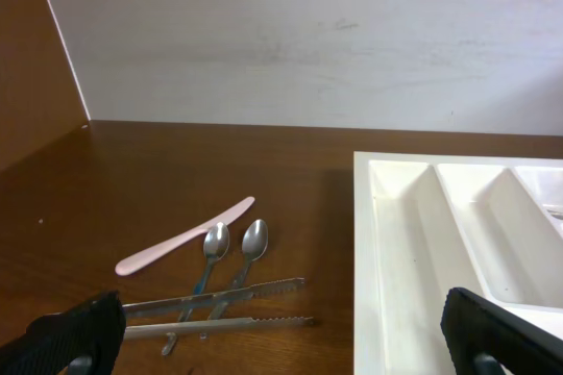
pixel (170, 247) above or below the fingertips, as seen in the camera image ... Above.
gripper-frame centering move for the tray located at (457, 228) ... 15.5cm to the right, 9.4cm down.
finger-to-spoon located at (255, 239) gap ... 25.8cm.
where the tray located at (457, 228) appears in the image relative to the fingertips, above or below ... Above.
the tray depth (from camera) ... 30.4cm.
